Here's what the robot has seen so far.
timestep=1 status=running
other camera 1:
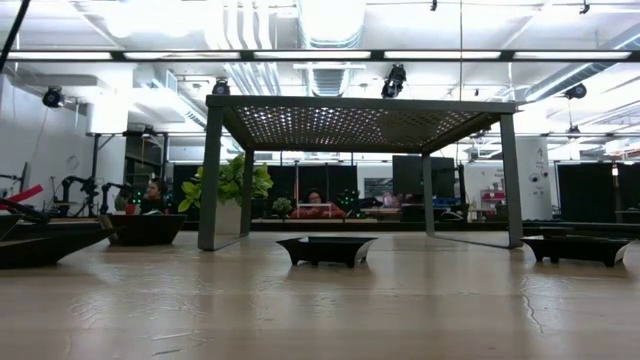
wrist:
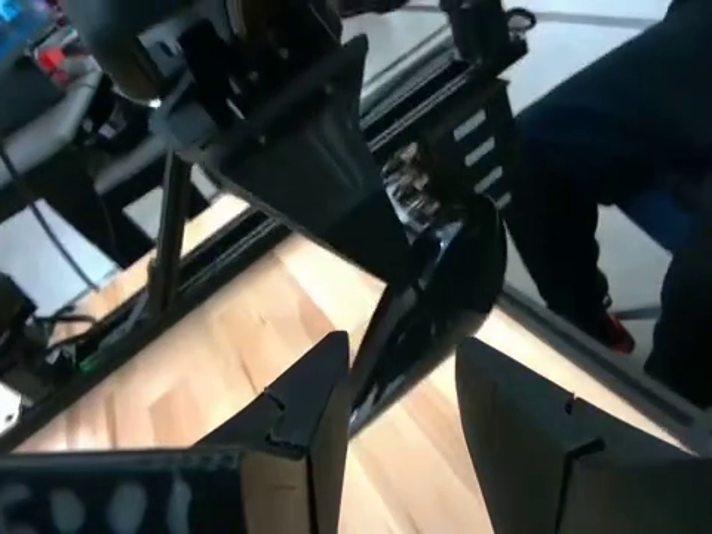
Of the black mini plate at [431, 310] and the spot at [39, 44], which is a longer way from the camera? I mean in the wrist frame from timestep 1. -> spot at [39, 44]
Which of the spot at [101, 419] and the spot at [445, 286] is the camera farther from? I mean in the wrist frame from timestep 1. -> spot at [101, 419]
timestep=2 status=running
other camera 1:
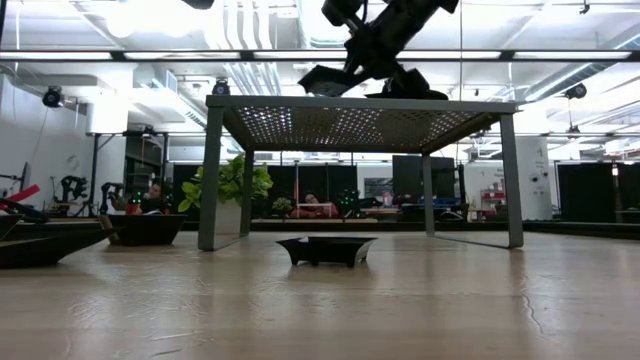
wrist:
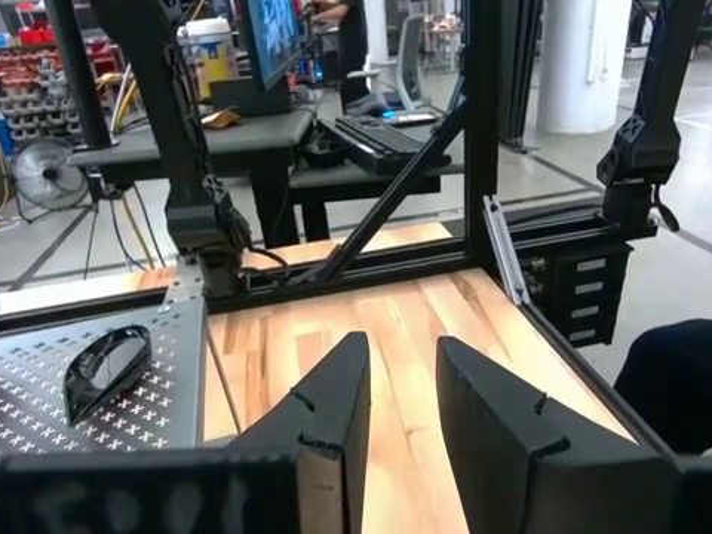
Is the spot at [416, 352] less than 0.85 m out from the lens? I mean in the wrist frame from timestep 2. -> yes
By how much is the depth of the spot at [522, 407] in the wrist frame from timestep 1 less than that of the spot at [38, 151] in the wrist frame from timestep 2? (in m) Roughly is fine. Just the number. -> 3.50
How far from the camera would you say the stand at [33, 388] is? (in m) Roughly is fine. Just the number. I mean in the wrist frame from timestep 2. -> 0.30
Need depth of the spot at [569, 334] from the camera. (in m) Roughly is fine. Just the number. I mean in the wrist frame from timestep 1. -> 0.30
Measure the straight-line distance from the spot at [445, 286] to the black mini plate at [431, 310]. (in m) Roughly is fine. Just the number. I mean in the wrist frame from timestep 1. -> 0.01
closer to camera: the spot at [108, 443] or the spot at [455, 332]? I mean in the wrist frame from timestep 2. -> spot at [108, 443]
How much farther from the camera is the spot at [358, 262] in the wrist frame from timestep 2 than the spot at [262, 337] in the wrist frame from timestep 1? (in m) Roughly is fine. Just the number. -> 0.27
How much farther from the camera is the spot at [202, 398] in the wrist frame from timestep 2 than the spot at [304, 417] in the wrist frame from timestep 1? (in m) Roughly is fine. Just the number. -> 0.22
